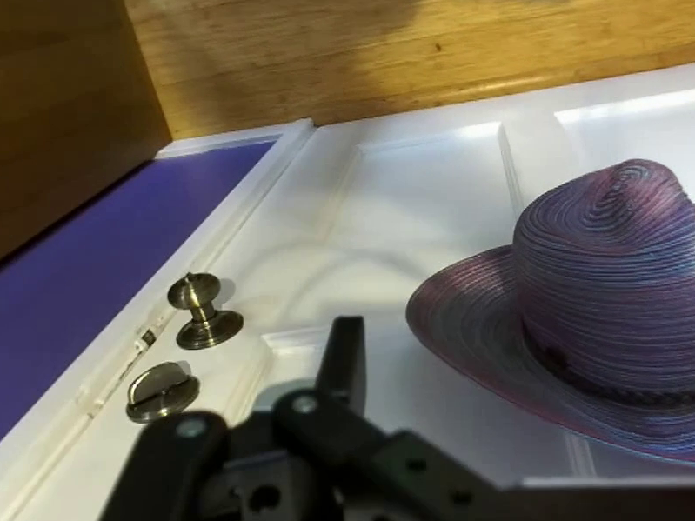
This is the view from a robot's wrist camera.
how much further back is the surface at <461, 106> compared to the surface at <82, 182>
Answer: 27.5 cm
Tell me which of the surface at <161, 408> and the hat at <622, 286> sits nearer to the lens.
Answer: the hat at <622, 286>
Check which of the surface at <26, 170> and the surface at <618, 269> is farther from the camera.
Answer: the surface at <26, 170>
